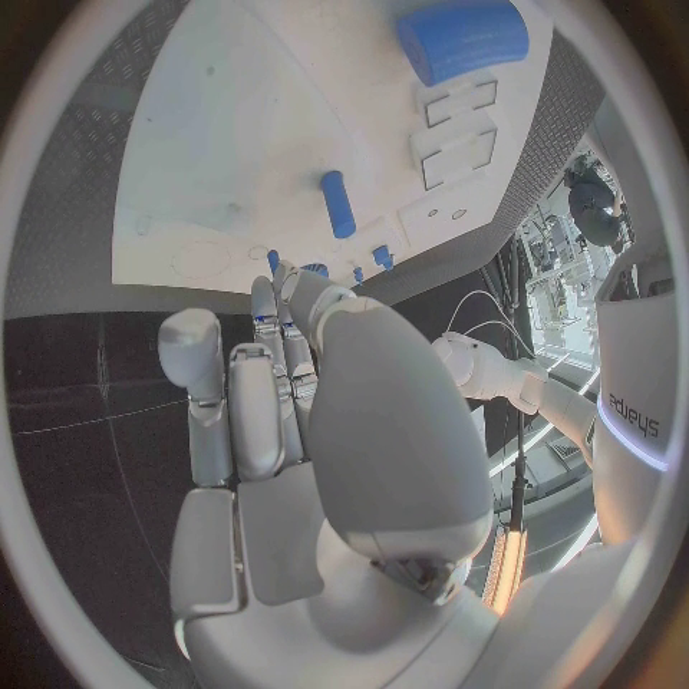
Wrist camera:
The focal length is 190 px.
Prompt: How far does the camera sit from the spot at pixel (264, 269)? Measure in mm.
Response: I'd estimate 232 millimetres.

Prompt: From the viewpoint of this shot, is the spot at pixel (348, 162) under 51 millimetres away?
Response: no

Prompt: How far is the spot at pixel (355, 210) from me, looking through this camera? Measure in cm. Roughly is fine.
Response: Its depth is about 18 centimetres.

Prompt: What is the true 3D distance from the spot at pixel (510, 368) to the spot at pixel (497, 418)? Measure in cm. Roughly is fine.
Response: Just about 90 centimetres.

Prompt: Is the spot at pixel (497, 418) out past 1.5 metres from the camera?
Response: no

